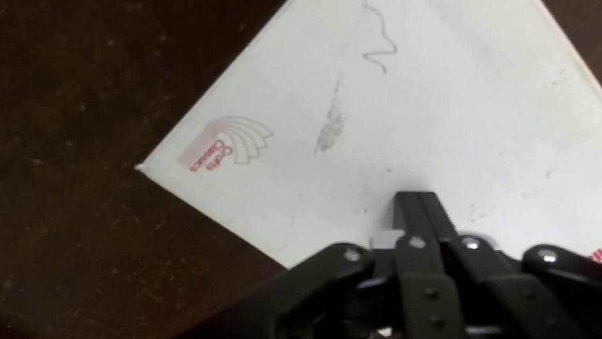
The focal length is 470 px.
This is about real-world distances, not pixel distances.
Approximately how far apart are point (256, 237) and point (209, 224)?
0.058 feet

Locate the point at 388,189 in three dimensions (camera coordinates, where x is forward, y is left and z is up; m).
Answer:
(0.171, -0.032, -0.007)

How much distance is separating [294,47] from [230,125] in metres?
0.033

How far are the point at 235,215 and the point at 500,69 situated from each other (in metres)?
0.105

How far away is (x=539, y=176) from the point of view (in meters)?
0.177

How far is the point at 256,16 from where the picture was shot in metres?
0.139

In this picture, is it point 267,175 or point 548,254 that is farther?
point 267,175

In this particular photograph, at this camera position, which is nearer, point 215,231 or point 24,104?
point 24,104

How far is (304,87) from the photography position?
15.1cm

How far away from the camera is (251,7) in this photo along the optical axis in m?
0.138

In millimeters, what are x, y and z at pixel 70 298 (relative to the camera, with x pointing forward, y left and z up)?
(177, 84, -47)

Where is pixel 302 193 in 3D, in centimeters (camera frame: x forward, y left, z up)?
(16.8, -0.1, -0.9)

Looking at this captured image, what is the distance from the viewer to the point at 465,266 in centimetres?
11.5

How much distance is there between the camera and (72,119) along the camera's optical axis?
0.147m

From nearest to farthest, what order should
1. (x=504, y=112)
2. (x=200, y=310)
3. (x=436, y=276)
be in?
(x=436, y=276) < (x=504, y=112) < (x=200, y=310)

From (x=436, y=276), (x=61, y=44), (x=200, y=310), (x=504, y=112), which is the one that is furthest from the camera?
(x=200, y=310)

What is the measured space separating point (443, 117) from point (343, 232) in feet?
0.185

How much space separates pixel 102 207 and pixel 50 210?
16mm

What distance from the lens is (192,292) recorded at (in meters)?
0.182

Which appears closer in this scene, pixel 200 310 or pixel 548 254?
pixel 548 254

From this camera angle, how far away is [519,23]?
14.9cm

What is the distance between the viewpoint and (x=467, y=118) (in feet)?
0.531

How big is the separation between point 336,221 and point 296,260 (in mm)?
23
